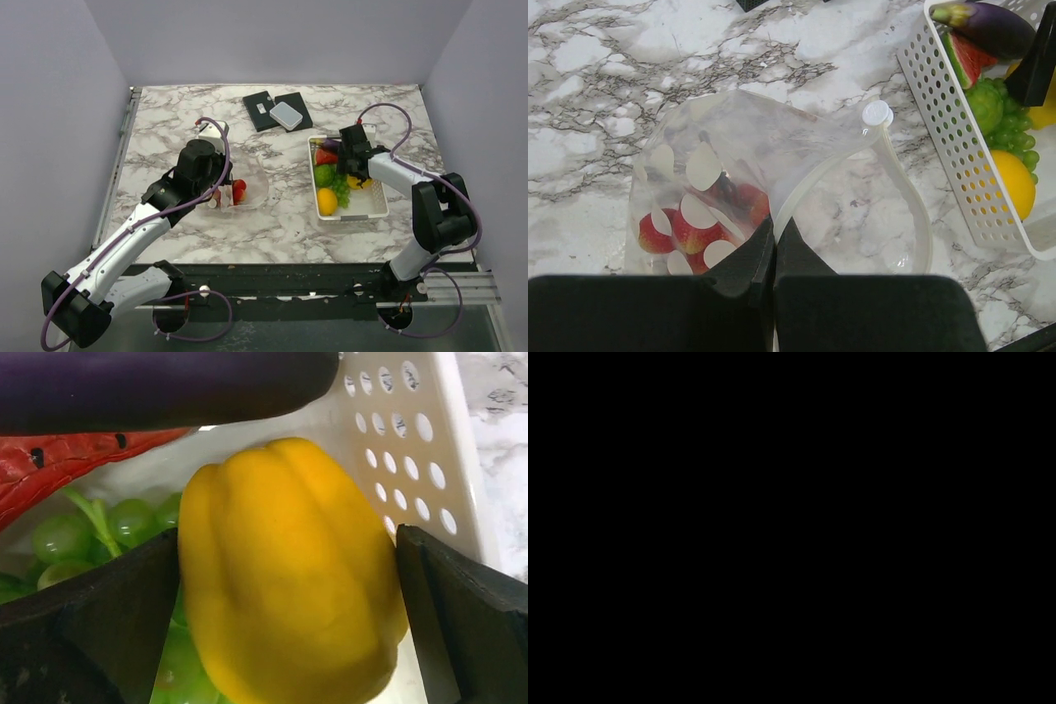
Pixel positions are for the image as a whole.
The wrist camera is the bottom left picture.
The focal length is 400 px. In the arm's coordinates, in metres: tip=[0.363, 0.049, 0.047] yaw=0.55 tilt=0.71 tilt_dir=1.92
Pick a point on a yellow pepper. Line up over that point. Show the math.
Yellow pepper: at (284, 574)
Going straight down, the gripper lands at: (292, 537)
Gap right in the image ≈ -0.007 m
Gap up in the image ≈ 0.002 m
Image right, in the arm's axes = (cos(yaw), sin(yaw)) = (cos(0.55), sin(0.55)) = (0.853, 0.523)
Image up, in the arm's axes = (-sin(yaw), cos(yaw)) = (-0.523, 0.853)
Move = gap right × image right + gap up × image up = -0.007 × (0.853, 0.523) + 0.002 × (-0.523, 0.853) = (-0.007, -0.002) m
New position = tip + move = (0.363, 0.049) + (-0.007, -0.002) = (0.356, 0.047) m
Distance to move = √((-0.007)² + (-0.002)²) = 0.007 m
Lined up before moving (within 0.02 m)? 0.007 < 0.02, so yes
